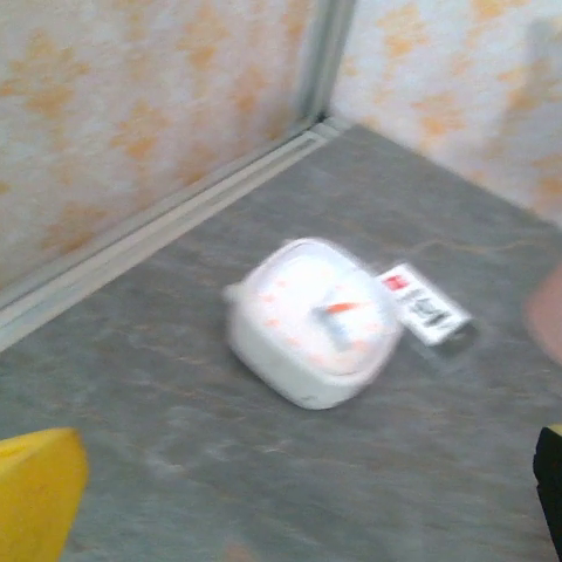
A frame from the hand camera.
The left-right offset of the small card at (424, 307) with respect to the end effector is eight centimetres right.
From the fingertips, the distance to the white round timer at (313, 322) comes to eighteen centimetres.
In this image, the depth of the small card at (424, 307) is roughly thirty-three centimetres.
